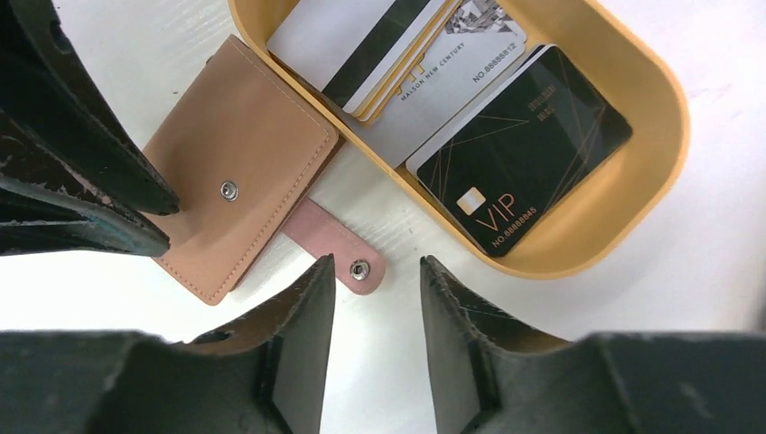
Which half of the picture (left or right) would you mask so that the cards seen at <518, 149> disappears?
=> Right
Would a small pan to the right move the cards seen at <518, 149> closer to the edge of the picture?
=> No
